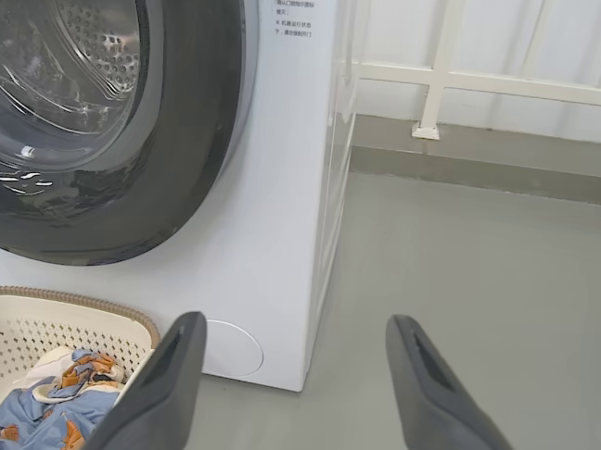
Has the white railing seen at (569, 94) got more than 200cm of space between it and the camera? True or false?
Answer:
False
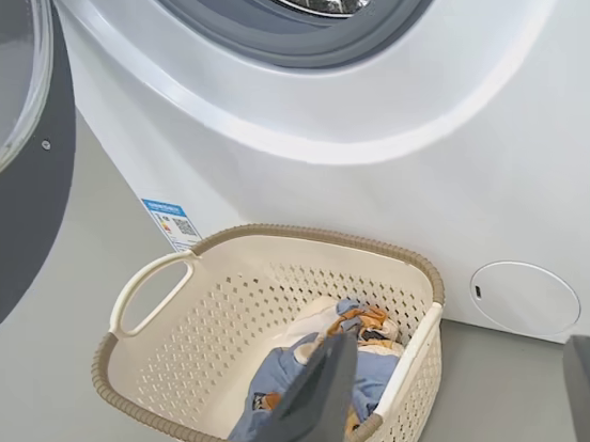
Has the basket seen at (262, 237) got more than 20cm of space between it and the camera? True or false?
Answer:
True
